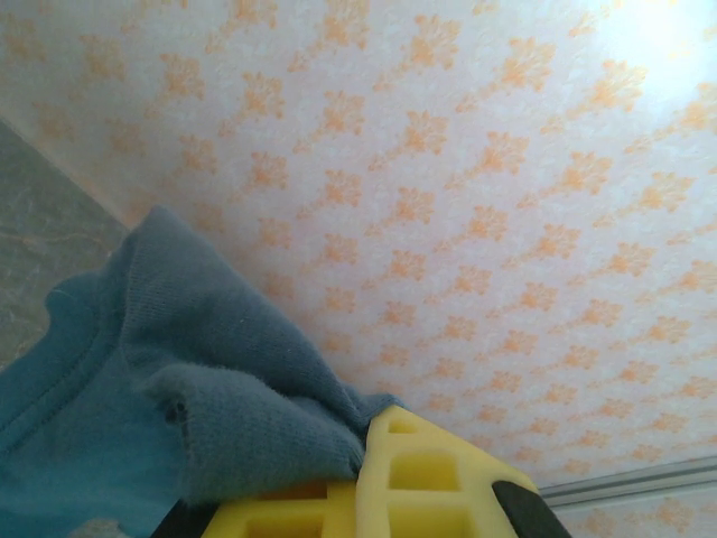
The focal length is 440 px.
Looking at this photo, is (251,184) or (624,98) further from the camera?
(251,184)

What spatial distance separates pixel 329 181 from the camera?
1.814 feet

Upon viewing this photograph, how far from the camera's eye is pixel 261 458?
0.216 ft

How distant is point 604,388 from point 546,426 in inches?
5.32

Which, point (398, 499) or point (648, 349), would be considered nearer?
point (398, 499)

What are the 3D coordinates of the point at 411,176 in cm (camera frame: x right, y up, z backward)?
(7.1, 11.3, -53.2)

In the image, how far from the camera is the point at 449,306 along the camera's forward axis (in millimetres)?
648

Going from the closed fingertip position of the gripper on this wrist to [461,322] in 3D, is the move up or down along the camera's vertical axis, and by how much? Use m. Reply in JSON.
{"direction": "down", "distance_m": 0.044}

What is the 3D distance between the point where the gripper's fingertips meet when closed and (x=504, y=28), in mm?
449

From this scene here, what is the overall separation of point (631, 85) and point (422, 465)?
0.50 metres

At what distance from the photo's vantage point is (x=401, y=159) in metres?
0.52

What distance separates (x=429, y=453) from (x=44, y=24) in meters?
0.62

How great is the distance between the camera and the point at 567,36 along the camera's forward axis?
0.42 metres

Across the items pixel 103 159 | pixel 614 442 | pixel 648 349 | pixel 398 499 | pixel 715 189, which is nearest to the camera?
pixel 398 499

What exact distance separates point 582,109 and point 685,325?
361 millimetres

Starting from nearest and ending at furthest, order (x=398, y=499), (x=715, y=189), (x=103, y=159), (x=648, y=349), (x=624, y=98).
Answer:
(x=398, y=499)
(x=624, y=98)
(x=715, y=189)
(x=103, y=159)
(x=648, y=349)

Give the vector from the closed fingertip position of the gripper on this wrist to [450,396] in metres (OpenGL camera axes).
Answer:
(0.171, -0.187, -0.679)

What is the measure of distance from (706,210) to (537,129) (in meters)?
0.22

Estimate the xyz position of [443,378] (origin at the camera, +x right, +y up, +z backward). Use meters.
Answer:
(0.153, -0.183, -0.746)

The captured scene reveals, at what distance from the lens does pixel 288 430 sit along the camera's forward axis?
7.0 centimetres

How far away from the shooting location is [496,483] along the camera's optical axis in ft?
0.21

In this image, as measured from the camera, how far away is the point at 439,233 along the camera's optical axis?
57.5 cm

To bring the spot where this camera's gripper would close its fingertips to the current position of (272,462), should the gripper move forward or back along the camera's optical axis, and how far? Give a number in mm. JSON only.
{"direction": "back", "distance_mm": 27}

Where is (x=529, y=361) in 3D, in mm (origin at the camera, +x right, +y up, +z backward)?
(277, -144, -690)

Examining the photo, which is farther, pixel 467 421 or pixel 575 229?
pixel 467 421

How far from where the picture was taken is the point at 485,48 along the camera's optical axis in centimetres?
43.6

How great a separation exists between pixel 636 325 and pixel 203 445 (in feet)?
2.29
